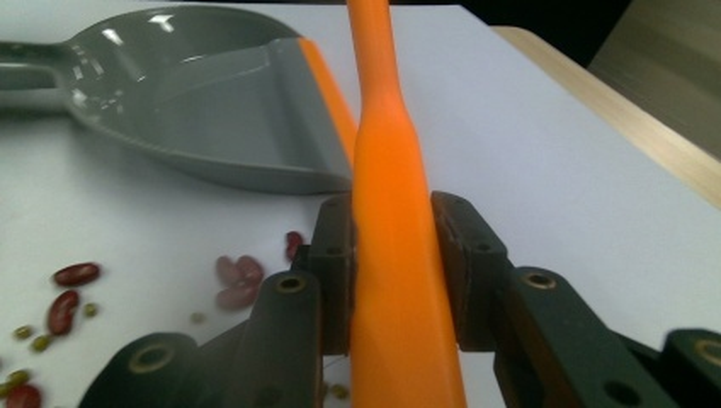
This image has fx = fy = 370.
distance from camera to point (405, 323) in mm? 72 millimeters
How far off is point (691, 310) from whoever took this picture in mm? 166 millimeters
Which one is farther, camera-wise: point (68, 323) or point (337, 237)? point (68, 323)
Could you work out the distance between point (473, 249) and point (68, 323) in mm? 139 millimeters
Which is farther out, point (596, 102) or point (295, 118)? point (596, 102)
Camera distance of point (473, 249) in mm? 75 millimeters
What's the length of the vector from point (295, 118) to point (691, 310) in mm? 222 millimeters
Length of the straight line joining point (405, 323) and point (596, 102) in mm? 360 millimeters
